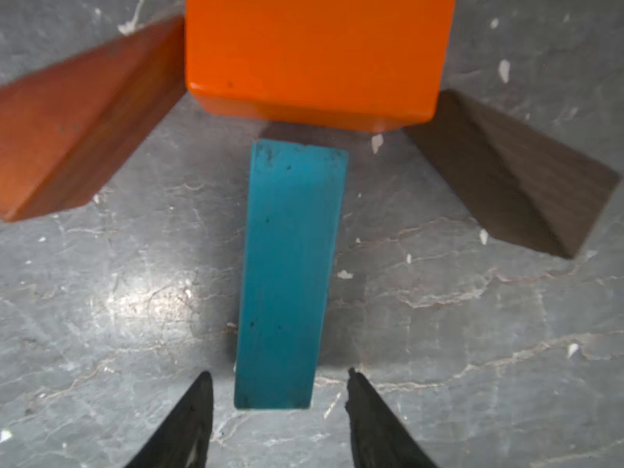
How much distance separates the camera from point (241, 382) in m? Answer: about 0.086 m
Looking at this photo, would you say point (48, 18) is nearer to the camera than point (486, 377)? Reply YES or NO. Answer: YES
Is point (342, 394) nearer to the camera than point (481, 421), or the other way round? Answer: point (342, 394)
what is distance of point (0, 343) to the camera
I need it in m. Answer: about 0.084 m
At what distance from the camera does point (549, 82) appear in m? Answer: about 0.105 m
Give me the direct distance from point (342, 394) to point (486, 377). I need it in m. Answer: about 0.070 m
